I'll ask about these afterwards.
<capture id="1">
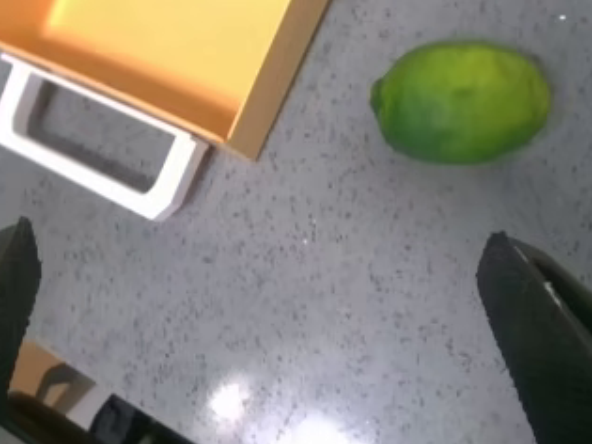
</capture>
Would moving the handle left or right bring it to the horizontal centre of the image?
Right

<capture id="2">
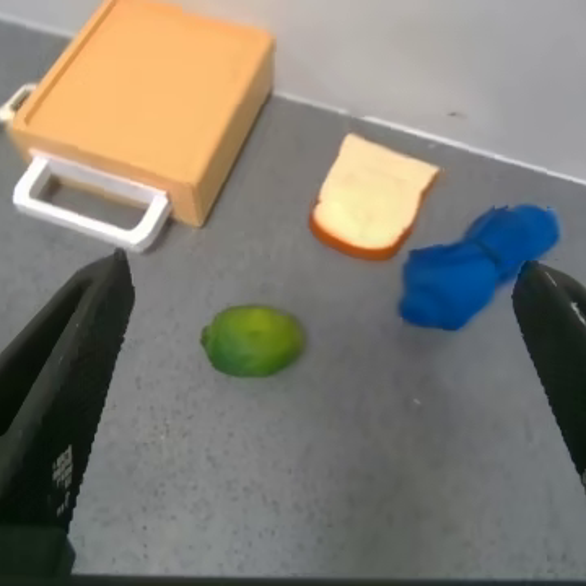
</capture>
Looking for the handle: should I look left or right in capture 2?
Left

